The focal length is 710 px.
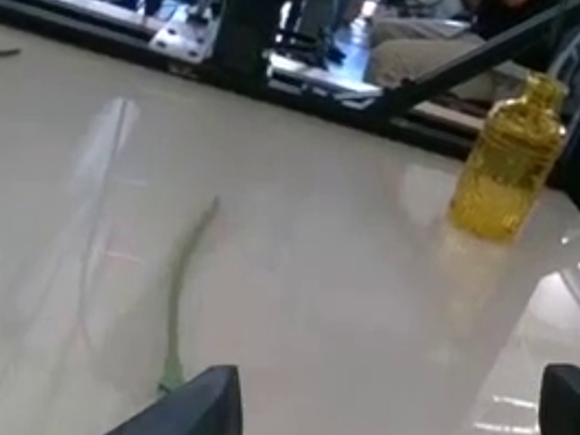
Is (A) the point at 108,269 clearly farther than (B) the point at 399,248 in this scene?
No

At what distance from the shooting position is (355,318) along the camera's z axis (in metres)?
0.425

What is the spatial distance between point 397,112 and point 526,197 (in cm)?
18.6

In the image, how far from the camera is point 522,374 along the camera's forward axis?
420mm

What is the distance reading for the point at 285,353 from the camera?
37.4 cm

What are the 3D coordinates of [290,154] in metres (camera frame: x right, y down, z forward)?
(0.001, -0.053, 0.619)

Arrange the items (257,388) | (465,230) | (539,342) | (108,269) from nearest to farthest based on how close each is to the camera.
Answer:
(257,388) → (108,269) → (539,342) → (465,230)

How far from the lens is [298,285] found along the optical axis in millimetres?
439

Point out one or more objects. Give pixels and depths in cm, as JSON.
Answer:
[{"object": "stem", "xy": [176, 315], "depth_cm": 37.5}]

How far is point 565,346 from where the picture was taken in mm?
467

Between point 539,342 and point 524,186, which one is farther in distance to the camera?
point 524,186

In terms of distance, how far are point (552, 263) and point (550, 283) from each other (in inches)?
1.45

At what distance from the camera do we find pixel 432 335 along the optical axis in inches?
16.99

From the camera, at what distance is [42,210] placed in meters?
0.428

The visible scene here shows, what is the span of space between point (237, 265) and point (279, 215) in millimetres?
86

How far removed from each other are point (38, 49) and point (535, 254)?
1.549 feet

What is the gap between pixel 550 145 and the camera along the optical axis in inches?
21.49

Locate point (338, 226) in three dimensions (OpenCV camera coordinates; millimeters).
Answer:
(37, 7, 526)
